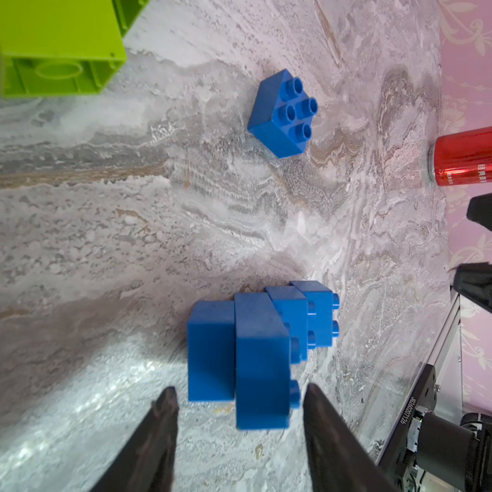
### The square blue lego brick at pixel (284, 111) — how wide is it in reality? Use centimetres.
3.7 centimetres.

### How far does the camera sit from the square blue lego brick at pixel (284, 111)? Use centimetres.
14.6 centimetres.

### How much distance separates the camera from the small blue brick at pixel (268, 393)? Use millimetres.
98 millimetres.

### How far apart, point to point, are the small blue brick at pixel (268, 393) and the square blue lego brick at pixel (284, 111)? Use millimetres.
125 millimetres.

